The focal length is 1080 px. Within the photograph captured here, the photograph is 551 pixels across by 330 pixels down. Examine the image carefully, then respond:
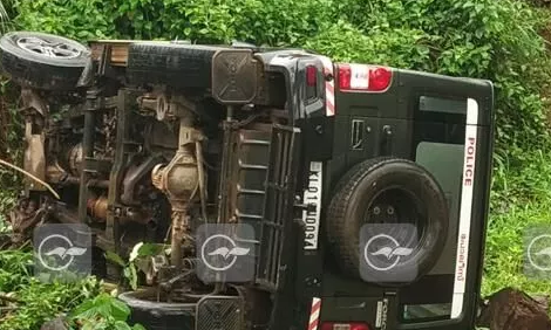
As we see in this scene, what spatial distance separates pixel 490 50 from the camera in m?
9.79

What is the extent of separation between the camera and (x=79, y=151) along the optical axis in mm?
6556

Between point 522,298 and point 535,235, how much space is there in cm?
279

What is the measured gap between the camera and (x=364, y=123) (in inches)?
197

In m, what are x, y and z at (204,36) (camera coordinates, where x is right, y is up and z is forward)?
(-0.57, 1.04, 8.79)

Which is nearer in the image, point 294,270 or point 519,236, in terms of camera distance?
point 294,270

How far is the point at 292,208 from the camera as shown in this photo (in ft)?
15.7

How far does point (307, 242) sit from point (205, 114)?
0.89 meters

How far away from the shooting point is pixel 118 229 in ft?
19.4

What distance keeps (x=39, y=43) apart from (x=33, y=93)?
57cm

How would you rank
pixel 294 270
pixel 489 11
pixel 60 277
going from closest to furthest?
pixel 294 270
pixel 60 277
pixel 489 11

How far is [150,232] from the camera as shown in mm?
5927

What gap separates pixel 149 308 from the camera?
16.2 ft

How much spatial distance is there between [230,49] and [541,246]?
4.16 m

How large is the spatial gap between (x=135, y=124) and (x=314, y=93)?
1389mm

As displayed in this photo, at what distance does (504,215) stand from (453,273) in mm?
3500

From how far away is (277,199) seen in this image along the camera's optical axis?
4.85 metres

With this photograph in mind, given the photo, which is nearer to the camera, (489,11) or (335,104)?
(335,104)

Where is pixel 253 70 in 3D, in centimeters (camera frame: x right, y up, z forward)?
(-10, 43, 492)

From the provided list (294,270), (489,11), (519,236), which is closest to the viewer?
(294,270)

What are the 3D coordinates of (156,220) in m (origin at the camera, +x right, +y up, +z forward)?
(-0.64, -0.30, 5.85)

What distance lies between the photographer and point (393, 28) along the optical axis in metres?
10.0

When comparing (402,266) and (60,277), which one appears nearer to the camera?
(402,266)
